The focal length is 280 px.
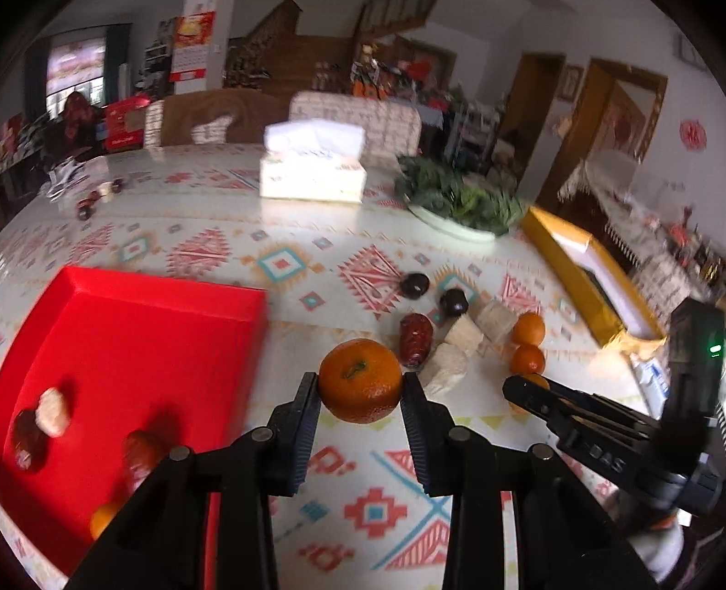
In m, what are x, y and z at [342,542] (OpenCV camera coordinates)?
(-0.011, 0.136, 0.111)

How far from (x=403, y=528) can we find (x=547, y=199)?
2961 mm

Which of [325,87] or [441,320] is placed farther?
[325,87]

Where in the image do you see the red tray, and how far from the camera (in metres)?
(133,337), 0.168 metres

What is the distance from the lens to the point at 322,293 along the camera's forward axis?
9.81 inches

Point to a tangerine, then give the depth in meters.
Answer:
(360, 381), 0.102 meters

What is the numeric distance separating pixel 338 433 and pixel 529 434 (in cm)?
15.3

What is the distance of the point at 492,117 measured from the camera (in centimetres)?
297.8

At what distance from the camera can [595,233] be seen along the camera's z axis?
1.185 metres

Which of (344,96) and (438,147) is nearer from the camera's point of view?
(344,96)

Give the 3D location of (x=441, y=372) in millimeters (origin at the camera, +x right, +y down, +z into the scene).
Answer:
(52, 50, 176)

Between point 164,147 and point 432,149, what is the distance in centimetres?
379.9

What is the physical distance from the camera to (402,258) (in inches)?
12.29

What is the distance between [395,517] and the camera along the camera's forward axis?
12.7 centimetres

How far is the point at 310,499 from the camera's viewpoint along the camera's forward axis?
12.8 cm

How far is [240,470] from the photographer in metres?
0.058

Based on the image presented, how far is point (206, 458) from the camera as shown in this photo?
64 millimetres

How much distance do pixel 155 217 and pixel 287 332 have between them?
26.9cm

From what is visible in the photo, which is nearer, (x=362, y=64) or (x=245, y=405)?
(x=245, y=405)
